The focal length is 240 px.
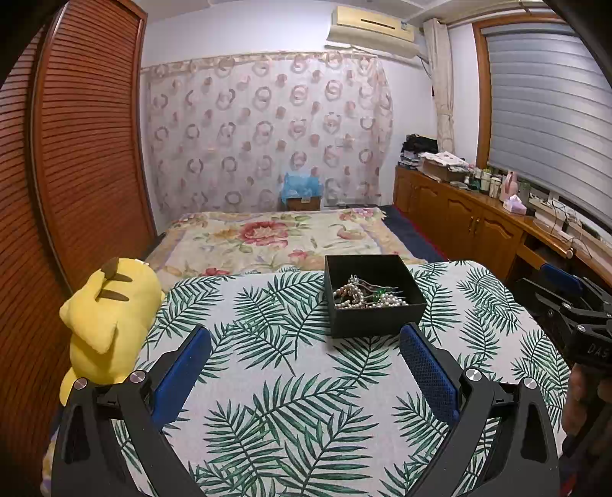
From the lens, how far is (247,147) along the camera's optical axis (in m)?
1.864

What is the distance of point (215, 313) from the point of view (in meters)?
0.343

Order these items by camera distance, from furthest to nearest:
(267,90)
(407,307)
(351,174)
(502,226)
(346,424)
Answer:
(351,174), (267,90), (502,226), (407,307), (346,424)

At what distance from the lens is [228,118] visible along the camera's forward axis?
1.698m

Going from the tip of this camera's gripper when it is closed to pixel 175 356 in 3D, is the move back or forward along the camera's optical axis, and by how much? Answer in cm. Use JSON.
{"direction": "back", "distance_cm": 5.2}

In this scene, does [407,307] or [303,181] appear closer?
[407,307]

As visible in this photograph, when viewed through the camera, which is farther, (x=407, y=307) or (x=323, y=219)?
(x=323, y=219)

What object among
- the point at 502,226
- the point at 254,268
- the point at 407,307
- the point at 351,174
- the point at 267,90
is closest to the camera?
the point at 407,307

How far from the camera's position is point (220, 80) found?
1494 millimetres

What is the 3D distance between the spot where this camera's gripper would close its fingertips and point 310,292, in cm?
25.8

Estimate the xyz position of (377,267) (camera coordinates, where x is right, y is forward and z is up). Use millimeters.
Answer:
(121, 387, -12)

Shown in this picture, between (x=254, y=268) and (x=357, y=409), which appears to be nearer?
(x=357, y=409)

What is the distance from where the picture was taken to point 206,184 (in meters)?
1.952

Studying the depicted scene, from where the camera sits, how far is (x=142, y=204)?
1031 mm

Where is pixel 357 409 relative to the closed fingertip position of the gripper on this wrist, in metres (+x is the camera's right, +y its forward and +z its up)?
(0.057, 0.086, -0.128)

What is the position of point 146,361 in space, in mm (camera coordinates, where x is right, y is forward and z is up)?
(-221, 250, -141)

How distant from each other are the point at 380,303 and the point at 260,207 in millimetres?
1994

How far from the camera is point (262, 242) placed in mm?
1161

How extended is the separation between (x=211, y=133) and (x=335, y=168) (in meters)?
1.187

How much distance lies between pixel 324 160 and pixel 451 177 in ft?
3.754

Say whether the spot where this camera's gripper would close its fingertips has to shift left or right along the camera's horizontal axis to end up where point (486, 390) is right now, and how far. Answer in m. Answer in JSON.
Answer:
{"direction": "right", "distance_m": 0.061}

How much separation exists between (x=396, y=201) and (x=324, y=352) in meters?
2.332

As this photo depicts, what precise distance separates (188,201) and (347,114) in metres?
1.687

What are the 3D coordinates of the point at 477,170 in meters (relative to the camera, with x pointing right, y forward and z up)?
(1.403, 1.448, 0.739)

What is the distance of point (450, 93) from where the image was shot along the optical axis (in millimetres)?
1469

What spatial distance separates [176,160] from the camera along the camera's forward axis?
5.817 ft

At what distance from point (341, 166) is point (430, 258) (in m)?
1.394
